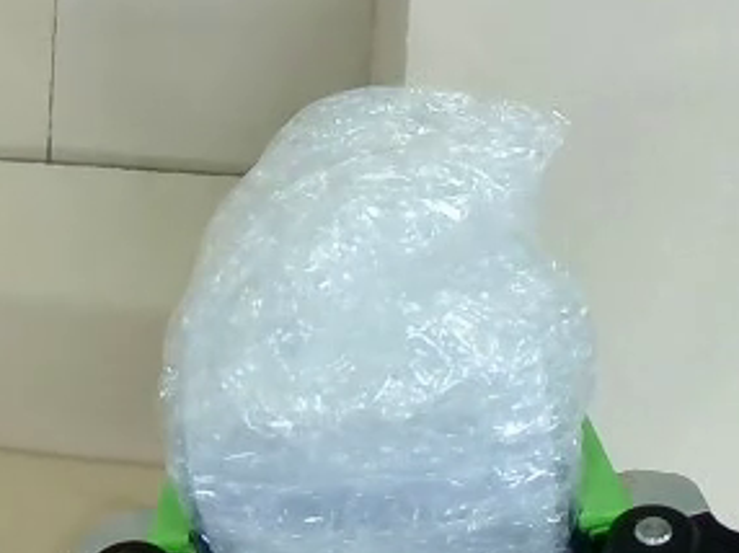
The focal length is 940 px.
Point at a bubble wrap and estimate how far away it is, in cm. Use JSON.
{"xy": [375, 388], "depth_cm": 10.6}
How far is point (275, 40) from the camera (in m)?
0.35
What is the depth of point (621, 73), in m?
0.25
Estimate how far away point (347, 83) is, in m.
0.35
